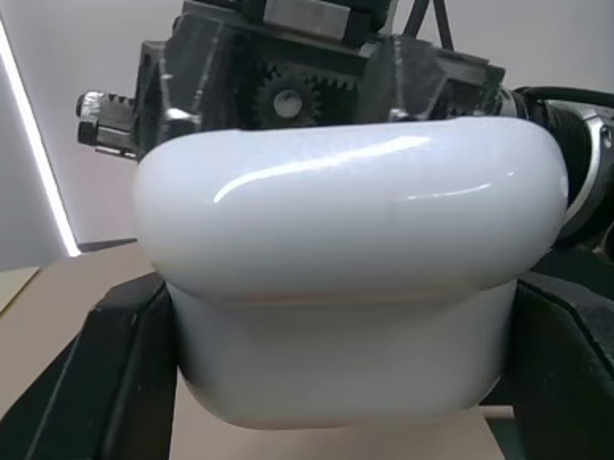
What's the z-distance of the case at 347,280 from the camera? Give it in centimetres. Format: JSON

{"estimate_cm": 7.3}

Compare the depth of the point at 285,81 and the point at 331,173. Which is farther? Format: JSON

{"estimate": "point at 285,81"}

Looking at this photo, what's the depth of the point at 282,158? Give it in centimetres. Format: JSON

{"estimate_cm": 7.1}

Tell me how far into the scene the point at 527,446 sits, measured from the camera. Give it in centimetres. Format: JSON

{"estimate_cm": 8.5}

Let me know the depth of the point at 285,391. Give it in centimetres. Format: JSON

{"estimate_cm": 9.0}

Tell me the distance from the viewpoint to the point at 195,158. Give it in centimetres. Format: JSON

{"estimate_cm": 7.1}

